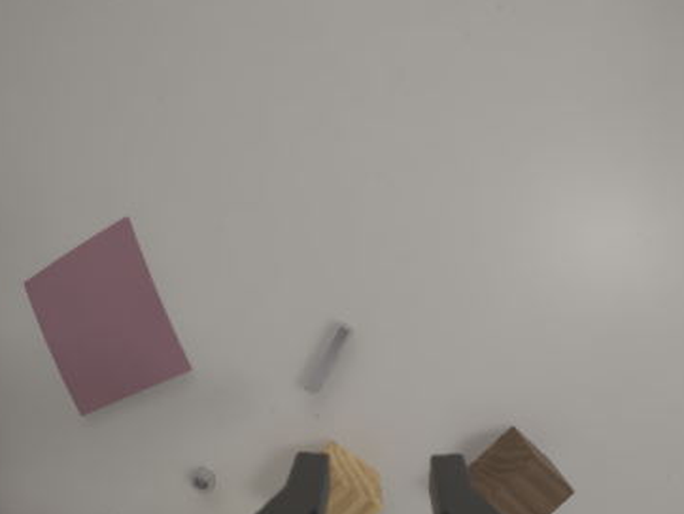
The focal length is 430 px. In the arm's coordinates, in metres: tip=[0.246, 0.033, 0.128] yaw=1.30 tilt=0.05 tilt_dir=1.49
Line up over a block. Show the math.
Block: at (350, 496)
Spot straight below the gripper: (371, 368)
Gap right in the picture ≈ -0.010 m
Gap up in the picture ≈ -0.050 m
Picture right, in the arm's axes = (cos(yaw), sin(yaw)) = (cos(1.30), sin(1.30)) = (0.267, 0.964)
Picture up, in the arm's axes = (-sin(yaw), cos(yaw)) = (-0.964, 0.267)
Move = gap right × picture right + gap up × picture up = -0.010 × (0.267, 0.964) + (-0.050) × (-0.964, 0.267) = (0.046, -0.023) m
New position = tip + move = (0.246, 0.033) + (0.046, -0.023) = (0.292, 0.010) m
Distance to move = √(0.046² + (-0.023)²) = 0.051 m
Already lined up (within 0.02 m)? 0.051 ≥ 0.02, so no
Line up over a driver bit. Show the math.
Driver bit: at (327, 358)
Spot straight below the gripper: (371, 368)
Gap right in the picture ≈ -0.020 m
Gap up in the picture ≈ 0.008 m
Picture right, in the arm's axes = (cos(yaw), sin(yaw)) = (cos(1.30), sin(1.30)) = (0.267, 0.964)
Picture up, in the arm's axes = (-sin(yaw), cos(yaw)) = (-0.964, 0.267)
Move = gap right × picture right + gap up × picture up = -0.020 × (0.267, 0.964) + 0.008 × (-0.964, 0.267) = (-0.013, -0.017) m
New position = tip + move = (0.246, 0.033) + (-0.013, -0.017) = (0.233, 0.016) m
Distance to move = √((-0.013)² + (-0.017)²) = 0.021 m
Already lined up (within 0.02 m)? 0.021 ≥ 0.02, so no
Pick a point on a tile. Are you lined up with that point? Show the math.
Tile: at (106, 320)
Spot straight below the gripper: (371, 368)
Gap right in the picture ≈ -0.137 m
Gap up in the picture ≈ 0.022 m
Picture right, in the arm's axes = (cos(yaw), sin(yaw)) = (cos(1.30), sin(1.30)) = (0.267, 0.964)
Picture up, in the arm's axes = (-sin(yaw), cos(yaw)) = (-0.964, 0.267)
Move = gap right × picture right + gap up × picture up = -0.137 × (0.267, 0.964) + 0.022 × (-0.964, 0.267) = (-0.058, -0.126) m
New position = tip + move = (0.246, 0.033) + (-0.058, -0.126) = (0.188, -0.093) m
Distance to move = √((-0.058)² + (-0.126)²) = 0.139 m
Lined up (within 0.02 m)? 0.139 ≥ 0.02, so no
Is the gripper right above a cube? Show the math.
Cube: at (520, 480)
Spot straight below the gripper: (371, 368)
Gap right in the picture ≈ 0.067 m
Gap up in the picture ≈ -0.045 m
Picture right, in the arm's axes = (cos(yaw), sin(yaw)) = (cos(1.30), sin(1.30)) = (0.267, 0.964)
Picture up, in the arm's axes = (-sin(yaw), cos(yaw)) = (-0.964, 0.267)
Move = gap right × picture right + gap up × picture up = 0.067 × (0.267, 0.964) + (-0.045) × (-0.964, 0.267) = (0.061, 0.053) m
New position = tip + move = (0.246, 0.033) + (0.061, 0.053) = (0.307, 0.086) m
Distance to move = √(0.061² + 0.053²) = 0.081 m
Lined up (within 0.02 m)? 0.081 ≥ 0.02, so no
